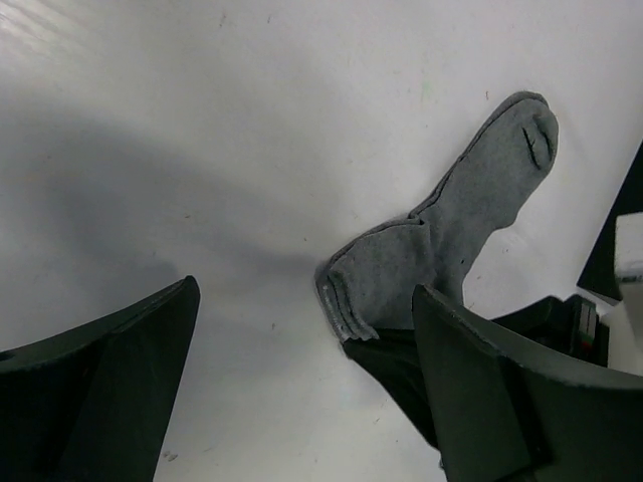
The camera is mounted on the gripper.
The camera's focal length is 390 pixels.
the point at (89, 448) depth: 0.082 meters
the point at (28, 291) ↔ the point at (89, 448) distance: 0.089 meters
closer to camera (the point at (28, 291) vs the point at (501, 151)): The point at (28, 291)
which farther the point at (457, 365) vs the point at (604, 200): The point at (604, 200)
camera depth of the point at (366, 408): 0.297 meters
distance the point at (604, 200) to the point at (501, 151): 0.272 meters
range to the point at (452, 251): 0.279 meters
